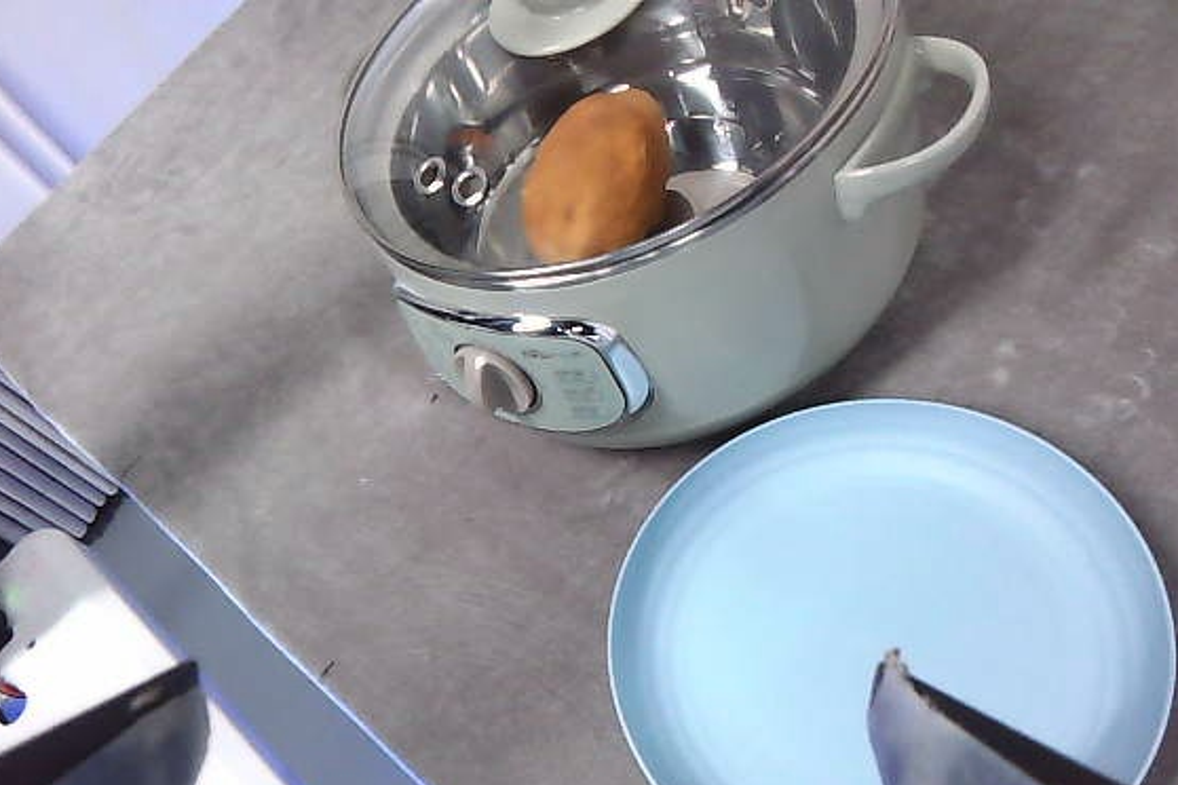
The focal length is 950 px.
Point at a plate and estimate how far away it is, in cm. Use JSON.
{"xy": [887, 634], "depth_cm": 37.5}
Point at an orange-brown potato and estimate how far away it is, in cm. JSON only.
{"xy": [594, 174], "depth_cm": 41.5}
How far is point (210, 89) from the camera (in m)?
0.780
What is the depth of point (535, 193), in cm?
43.2
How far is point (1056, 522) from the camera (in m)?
0.367
